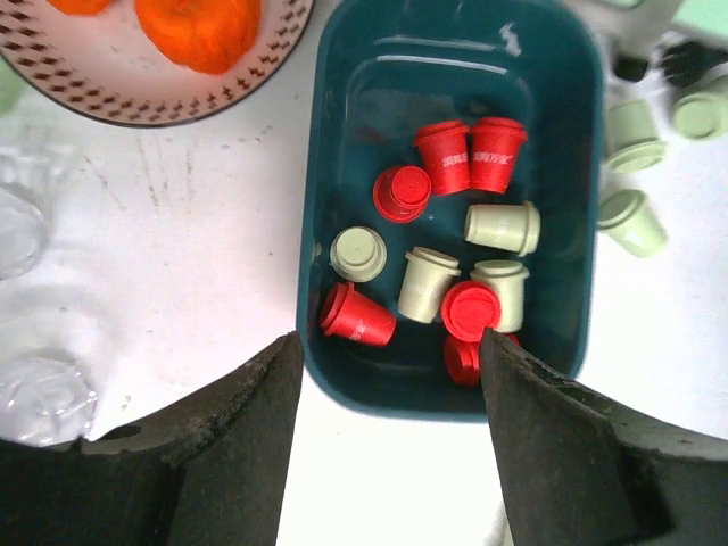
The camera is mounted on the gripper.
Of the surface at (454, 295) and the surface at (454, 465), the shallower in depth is the surface at (454, 295).
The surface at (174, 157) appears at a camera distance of thirty centimetres.
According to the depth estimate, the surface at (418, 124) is thirty centimetres from the camera.
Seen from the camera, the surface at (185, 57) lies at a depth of twenty-six centimetres.
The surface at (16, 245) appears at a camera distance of twenty-eight centimetres.
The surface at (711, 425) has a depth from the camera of thirty-two centimetres.
